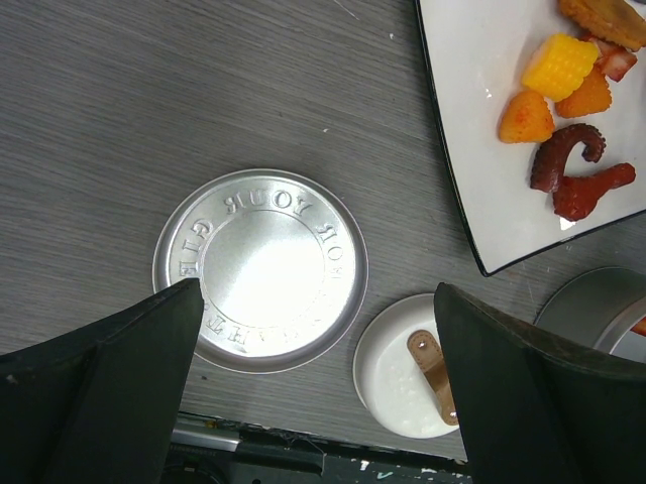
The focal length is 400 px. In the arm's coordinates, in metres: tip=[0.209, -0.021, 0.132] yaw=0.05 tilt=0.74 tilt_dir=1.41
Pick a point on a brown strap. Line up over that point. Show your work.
Brown strap: at (425, 348)
Spot straight below the gripper: (286, 239)
Gap right in the image ≈ 0.092 m
Gap up in the image ≈ -0.073 m
Image right, in the arm's axes = (cos(yaw), sin(yaw)) = (cos(0.05), sin(0.05)) = (0.999, 0.050)
Image up, in the arm's axes = (-sin(yaw), cos(yaw)) = (-0.050, 0.999)
Move = gap right × image right + gap up × image up = 0.092 × (0.999, 0.050) + (-0.073) × (-0.050, 0.999) = (0.096, -0.068) m
New position = tip + move = (0.209, -0.021) + (0.096, -0.068) = (0.305, -0.089) m
Length of the move = √(0.096² + (-0.068)²) = 0.118 m
Already lined up (within 0.02 m)? 0.118 ≥ 0.02, so no
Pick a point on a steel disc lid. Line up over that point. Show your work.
Steel disc lid: at (273, 246)
Spot straight below the gripper: (286, 239)
Gap right in the image ≈ -0.008 m
Gap up in the image ≈ -0.004 m
Image right, in the arm's axes = (cos(yaw), sin(yaw)) = (cos(0.05), sin(0.05)) = (0.999, 0.050)
Image up, in the arm's axes = (-sin(yaw), cos(yaw)) = (-0.050, 0.999)
Move = gap right × image right + gap up × image up = -0.008 × (0.999, 0.050) + (-0.004) × (-0.050, 0.999) = (-0.008, -0.004) m
New position = tip + move = (0.209, -0.021) + (-0.008, -0.004) = (0.201, -0.025) m
Length of the move = √((-0.008)² + (-0.004)²) = 0.009 m
Already lined up (within 0.02 m)? 0.009 < 0.02, so yes
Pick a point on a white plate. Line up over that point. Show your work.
White plate: at (396, 392)
Spot straight below the gripper: (286, 239)
Gap right in the image ≈ 0.074 m
Gap up in the image ≈ -0.106 m
Image right, in the arm's axes = (cos(yaw), sin(yaw)) = (cos(0.05), sin(0.05)) = (0.999, 0.050)
Image up, in the arm's axes = (-sin(yaw), cos(yaw)) = (-0.050, 0.999)
Move = gap right × image right + gap up × image up = 0.074 × (0.999, 0.050) + (-0.106) × (-0.050, 0.999) = (0.079, -0.102) m
New position = tip + move = (0.209, -0.021) + (0.079, -0.102) = (0.288, -0.123) m
Length of the move = √(0.079² + (-0.102)²) = 0.129 m
Already lined up (within 0.02 m)? 0.129 ≥ 0.02, so no
